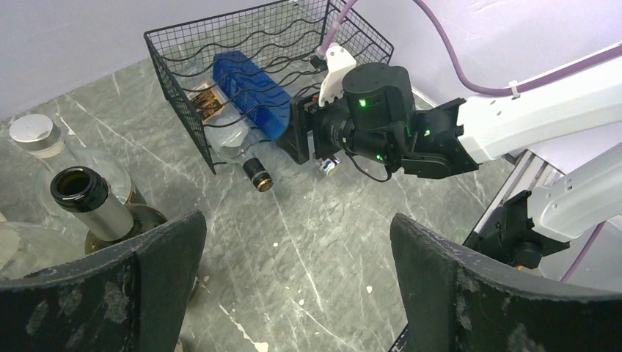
If you swept your gaze across the photo from one side edge to the other, which edge, right or left, should you start from to reach the wine bottle @ (35, 132) as late as possible? -> right
If someone viewed this photo upside down, would the wine bottle @ (35, 132) look higher than the dark bottle @ (115, 220) to them? -> no
